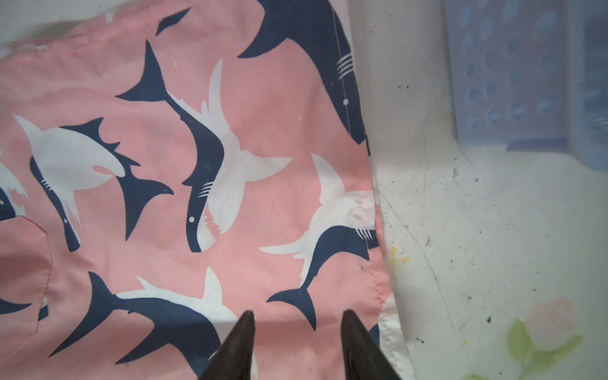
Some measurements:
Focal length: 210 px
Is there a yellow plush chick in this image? no
farther from camera: the light blue perforated basket or the point at x=110, y=191? the point at x=110, y=191
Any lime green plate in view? no
